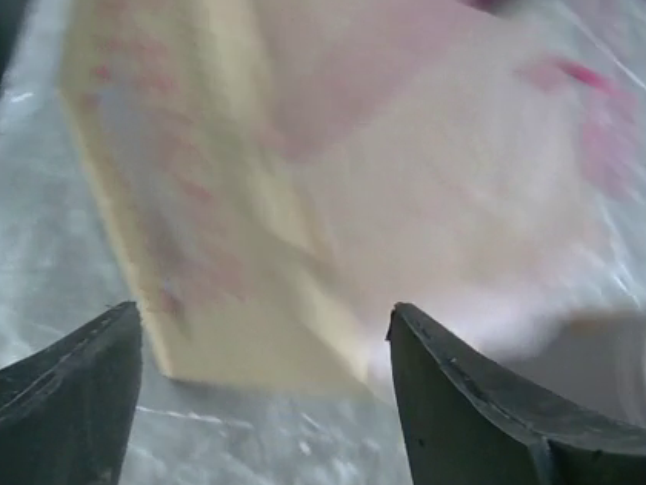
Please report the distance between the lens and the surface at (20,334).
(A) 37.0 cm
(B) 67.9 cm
A
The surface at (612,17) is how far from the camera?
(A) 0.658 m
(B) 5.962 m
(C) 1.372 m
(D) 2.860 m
A
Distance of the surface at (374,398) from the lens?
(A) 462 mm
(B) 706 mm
A
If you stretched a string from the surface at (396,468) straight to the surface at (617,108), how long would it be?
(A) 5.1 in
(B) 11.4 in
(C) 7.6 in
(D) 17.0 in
D
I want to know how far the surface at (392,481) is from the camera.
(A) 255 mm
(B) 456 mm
B
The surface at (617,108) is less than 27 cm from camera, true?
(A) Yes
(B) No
B
